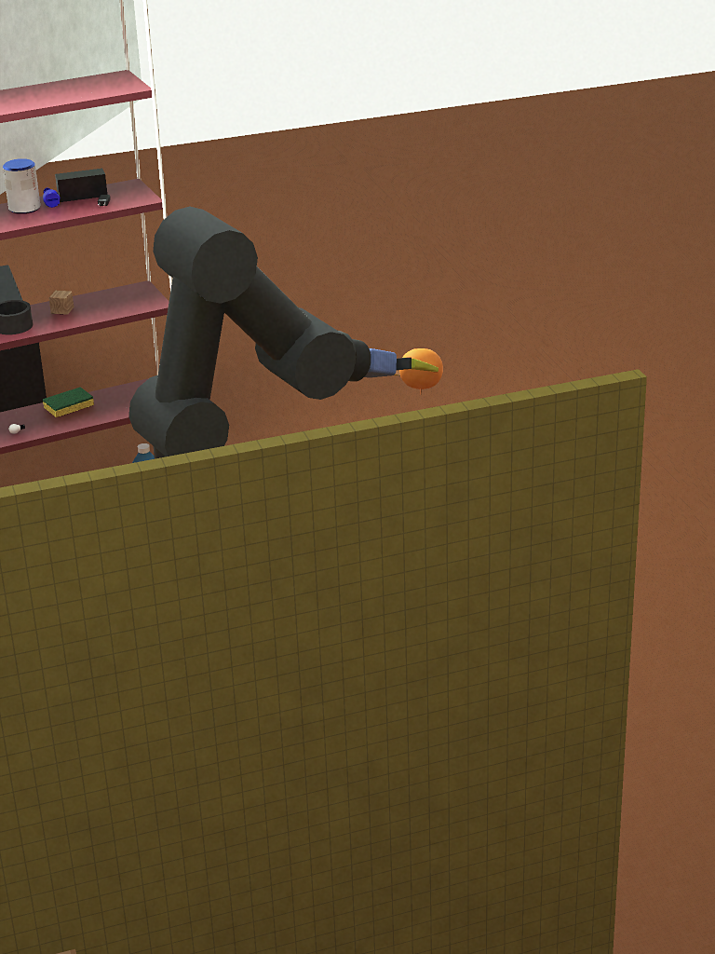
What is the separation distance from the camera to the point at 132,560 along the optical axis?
1745 millimetres

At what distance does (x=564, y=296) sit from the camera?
5444 mm

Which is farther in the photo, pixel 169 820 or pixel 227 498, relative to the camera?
pixel 169 820

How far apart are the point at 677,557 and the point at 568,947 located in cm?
197.9

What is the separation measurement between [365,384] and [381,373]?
2.289m

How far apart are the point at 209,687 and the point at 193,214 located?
853 millimetres

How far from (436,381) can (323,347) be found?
303mm

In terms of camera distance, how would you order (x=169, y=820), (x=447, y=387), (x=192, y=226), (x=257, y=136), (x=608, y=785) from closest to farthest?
(x=169, y=820) < (x=608, y=785) < (x=192, y=226) < (x=447, y=387) < (x=257, y=136)

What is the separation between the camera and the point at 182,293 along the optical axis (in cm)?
244.3

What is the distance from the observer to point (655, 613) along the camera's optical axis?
153.82 inches

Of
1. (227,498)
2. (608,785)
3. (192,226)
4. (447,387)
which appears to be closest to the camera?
(227,498)

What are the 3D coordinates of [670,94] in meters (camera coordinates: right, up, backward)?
(1.320, 1.611, -7.196)

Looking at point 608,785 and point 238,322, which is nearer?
point 608,785

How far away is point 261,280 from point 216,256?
0.327 ft

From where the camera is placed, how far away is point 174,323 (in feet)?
8.080

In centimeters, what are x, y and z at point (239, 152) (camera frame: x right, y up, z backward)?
(-46.5, 128.1, -673.9)

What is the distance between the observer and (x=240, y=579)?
1798 millimetres

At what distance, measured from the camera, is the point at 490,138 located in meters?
6.787

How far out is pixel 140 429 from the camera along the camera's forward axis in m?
2.552

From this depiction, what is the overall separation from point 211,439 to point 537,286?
10.331 feet

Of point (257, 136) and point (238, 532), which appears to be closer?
point (238, 532)

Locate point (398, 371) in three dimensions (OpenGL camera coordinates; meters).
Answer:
(0.068, 0.173, -2.795)

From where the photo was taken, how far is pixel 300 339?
252.1cm
